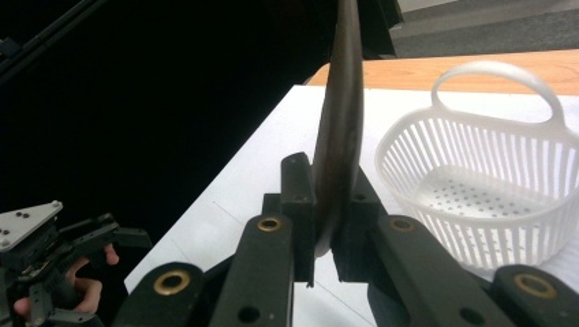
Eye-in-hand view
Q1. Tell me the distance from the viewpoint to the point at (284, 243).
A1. Looks like 6.7 cm.

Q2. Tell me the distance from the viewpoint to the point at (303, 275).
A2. Looks like 8.1 cm.

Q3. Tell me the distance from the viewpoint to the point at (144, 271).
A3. Looks like 50.4 cm.

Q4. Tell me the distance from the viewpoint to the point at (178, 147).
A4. Looks like 117.7 cm.

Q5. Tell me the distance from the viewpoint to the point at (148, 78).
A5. Looks like 105.6 cm.

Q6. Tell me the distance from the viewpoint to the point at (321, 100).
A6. Looks like 54.9 cm.

